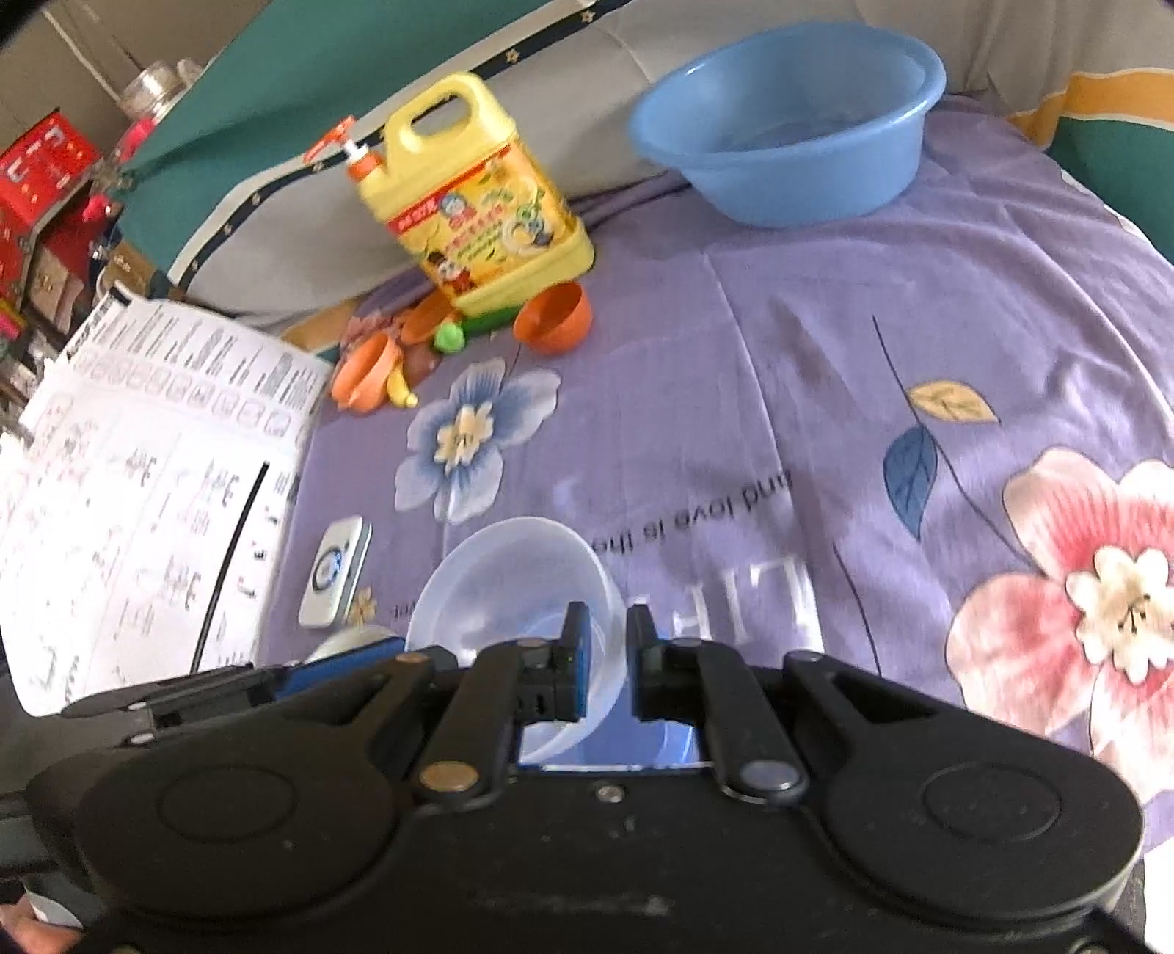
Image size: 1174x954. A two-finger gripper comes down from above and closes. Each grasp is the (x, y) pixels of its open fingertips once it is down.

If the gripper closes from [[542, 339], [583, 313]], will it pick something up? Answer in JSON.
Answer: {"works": false, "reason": "too_narrow"}

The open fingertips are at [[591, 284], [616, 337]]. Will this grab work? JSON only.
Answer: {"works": false, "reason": "slips"}

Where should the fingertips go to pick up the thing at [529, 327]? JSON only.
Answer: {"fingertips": [[522, 363], [605, 299]]}

